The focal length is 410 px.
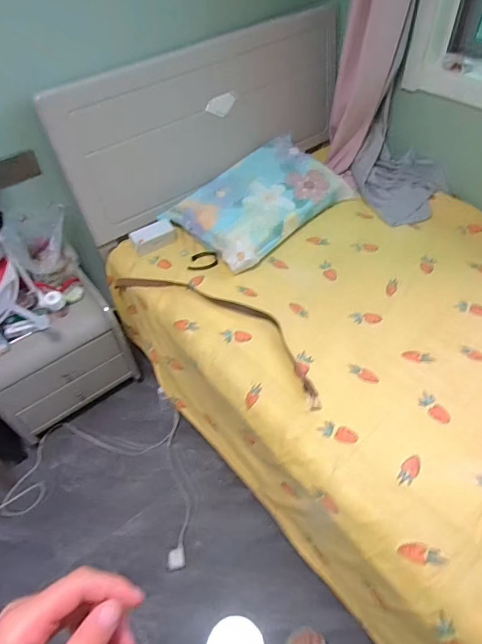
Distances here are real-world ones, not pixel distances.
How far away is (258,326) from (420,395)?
0.478 m

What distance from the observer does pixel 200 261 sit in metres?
1.402

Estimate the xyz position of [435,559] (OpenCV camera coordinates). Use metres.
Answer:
(0.381, 0.462, 0.801)

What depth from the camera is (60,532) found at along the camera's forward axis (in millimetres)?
1361

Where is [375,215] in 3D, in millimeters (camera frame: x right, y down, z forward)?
(500, -395, 1522)

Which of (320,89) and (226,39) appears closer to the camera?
(226,39)

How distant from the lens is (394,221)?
1.504 metres

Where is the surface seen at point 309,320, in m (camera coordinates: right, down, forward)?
(0.207, -0.006, 1.239)

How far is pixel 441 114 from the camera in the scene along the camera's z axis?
145.9 centimetres

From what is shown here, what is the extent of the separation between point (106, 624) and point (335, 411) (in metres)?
0.845

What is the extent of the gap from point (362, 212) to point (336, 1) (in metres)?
0.797

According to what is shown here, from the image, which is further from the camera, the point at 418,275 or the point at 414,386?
the point at 418,275

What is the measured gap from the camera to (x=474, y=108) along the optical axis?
136.7 centimetres

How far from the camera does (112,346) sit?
1.466 metres

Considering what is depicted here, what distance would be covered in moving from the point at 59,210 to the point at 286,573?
4.412 ft

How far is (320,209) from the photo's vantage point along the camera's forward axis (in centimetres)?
151.6

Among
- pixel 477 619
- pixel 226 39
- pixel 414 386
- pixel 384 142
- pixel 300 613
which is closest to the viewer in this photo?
pixel 477 619

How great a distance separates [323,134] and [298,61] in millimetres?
303

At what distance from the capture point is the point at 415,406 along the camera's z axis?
101.9cm

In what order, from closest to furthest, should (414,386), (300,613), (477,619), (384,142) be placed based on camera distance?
(477,619) < (414,386) < (300,613) < (384,142)

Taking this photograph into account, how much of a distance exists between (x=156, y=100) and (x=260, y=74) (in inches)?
15.69

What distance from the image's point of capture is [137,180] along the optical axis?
4.732 ft

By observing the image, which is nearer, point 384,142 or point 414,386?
point 414,386
